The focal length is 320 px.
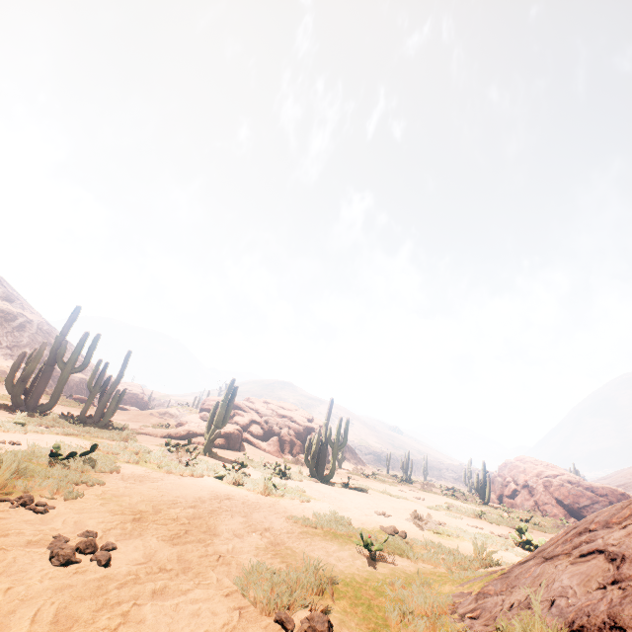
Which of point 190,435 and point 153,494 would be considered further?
point 190,435

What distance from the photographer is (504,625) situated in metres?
2.54

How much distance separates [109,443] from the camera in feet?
32.3

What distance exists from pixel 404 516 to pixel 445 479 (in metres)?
68.4

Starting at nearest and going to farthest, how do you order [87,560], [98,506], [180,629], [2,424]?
[180,629]
[87,560]
[98,506]
[2,424]

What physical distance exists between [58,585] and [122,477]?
15.6ft

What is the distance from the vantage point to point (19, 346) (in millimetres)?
37844

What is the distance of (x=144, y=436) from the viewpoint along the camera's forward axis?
16.2 m

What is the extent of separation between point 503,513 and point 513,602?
65.2ft

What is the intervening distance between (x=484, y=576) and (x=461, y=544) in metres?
4.30

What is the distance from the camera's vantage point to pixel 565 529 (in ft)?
11.9

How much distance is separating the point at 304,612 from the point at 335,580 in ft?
2.77

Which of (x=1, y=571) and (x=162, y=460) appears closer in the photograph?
(x=1, y=571)

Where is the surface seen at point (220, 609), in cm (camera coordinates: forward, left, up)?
(254, 76, -236)

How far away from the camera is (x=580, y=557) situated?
2.83m

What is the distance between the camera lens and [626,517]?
2.89m

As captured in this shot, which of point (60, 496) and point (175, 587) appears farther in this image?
point (60, 496)

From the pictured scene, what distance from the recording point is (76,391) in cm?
4109

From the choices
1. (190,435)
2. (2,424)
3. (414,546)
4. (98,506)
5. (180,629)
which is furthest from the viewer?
(190,435)

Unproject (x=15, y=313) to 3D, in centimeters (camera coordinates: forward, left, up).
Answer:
(4091, 3892, 32)

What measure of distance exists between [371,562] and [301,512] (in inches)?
108

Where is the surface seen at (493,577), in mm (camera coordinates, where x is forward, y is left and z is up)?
(3635, -2039, -3004)

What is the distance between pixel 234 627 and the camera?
2344 mm
